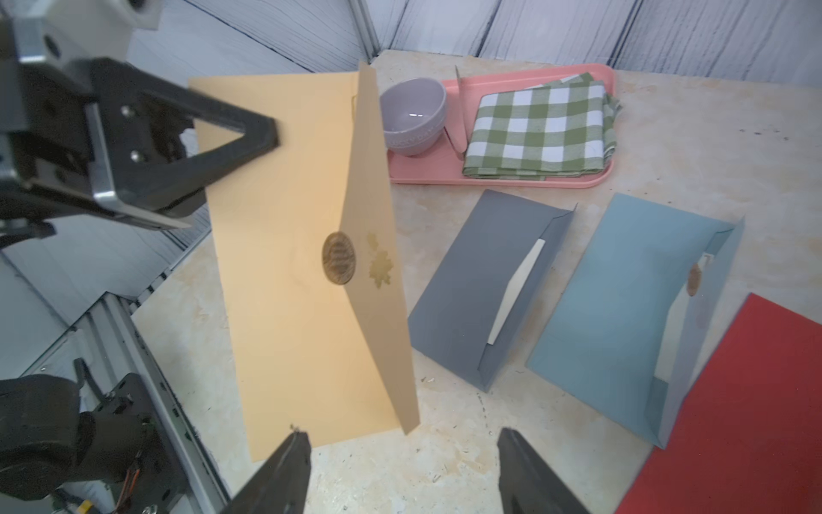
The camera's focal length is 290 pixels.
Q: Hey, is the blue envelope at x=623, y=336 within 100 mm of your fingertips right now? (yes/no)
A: no
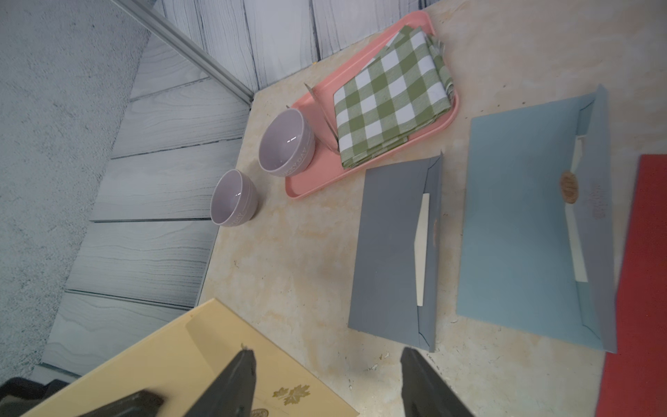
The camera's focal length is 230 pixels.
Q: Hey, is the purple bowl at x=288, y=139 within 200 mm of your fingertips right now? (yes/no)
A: no
